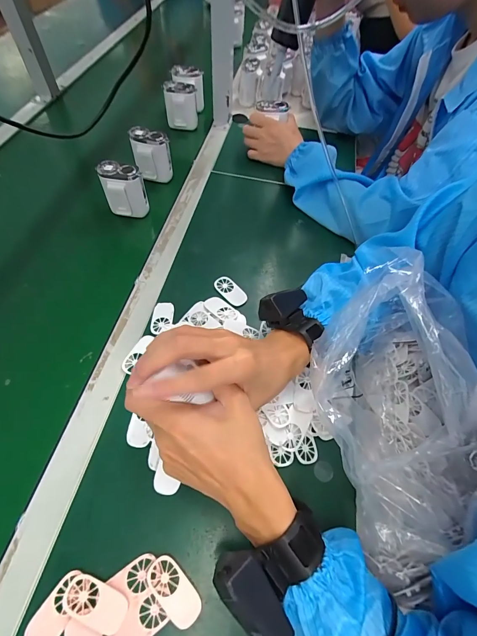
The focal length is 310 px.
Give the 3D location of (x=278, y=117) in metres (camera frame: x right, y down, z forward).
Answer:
(0.081, -0.407, 0.636)

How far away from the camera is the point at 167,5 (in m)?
1.129

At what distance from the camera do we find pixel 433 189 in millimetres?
454

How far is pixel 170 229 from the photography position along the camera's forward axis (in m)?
0.550

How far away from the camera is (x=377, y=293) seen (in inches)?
11.19

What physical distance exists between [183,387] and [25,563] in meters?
0.244

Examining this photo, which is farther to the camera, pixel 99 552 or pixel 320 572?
pixel 99 552

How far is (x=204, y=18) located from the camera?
4.235 ft

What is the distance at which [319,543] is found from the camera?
251 millimetres

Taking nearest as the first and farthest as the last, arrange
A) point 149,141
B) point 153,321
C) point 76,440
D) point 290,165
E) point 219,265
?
1. point 76,440
2. point 153,321
3. point 219,265
4. point 149,141
5. point 290,165

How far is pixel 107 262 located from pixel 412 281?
47.2 cm

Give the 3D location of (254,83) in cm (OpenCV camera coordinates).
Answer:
(3.7, -55.3, 73.9)

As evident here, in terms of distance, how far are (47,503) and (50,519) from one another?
16 mm

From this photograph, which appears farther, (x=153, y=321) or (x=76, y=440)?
(x=153, y=321)

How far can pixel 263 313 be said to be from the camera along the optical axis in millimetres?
356

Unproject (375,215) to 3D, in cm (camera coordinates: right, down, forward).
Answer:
(22.2, -16.6, 50.6)

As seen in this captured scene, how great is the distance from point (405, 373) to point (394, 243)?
169 mm

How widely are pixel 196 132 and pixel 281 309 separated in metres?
0.612

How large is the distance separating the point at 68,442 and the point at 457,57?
0.805 metres

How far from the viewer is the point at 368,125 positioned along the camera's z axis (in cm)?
70.7

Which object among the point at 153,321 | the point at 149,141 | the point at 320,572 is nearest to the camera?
the point at 320,572

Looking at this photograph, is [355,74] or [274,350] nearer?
[274,350]

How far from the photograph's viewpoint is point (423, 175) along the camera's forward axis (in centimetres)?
46.1
